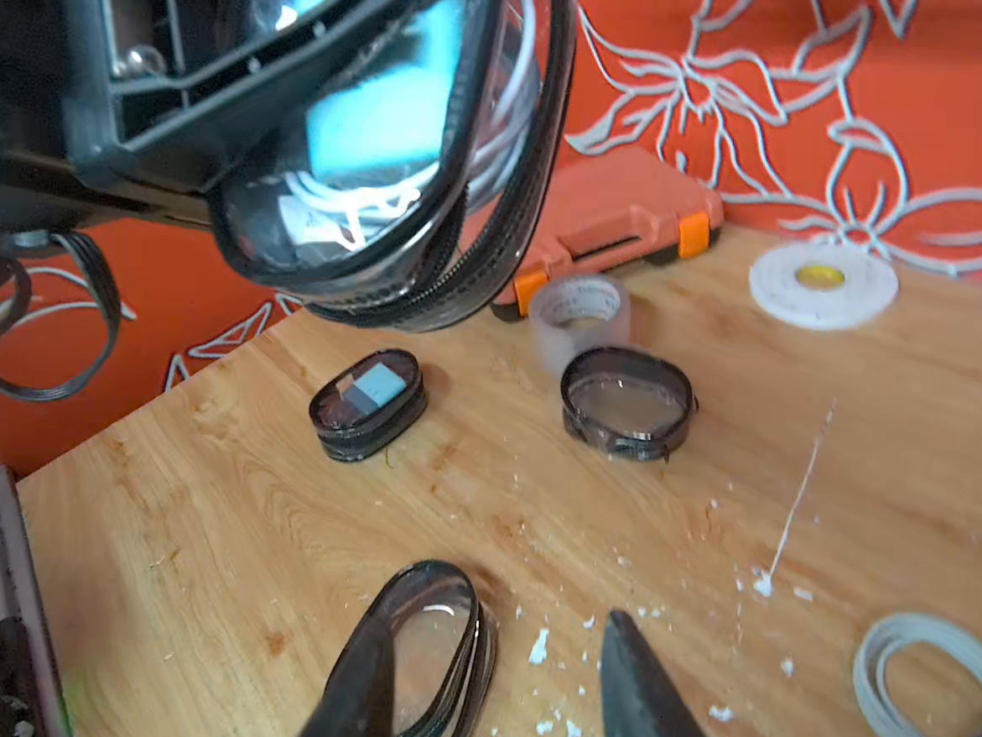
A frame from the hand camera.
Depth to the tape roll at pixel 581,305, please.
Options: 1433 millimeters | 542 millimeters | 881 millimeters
542 millimeters

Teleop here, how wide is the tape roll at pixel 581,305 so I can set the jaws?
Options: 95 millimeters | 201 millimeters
95 millimeters

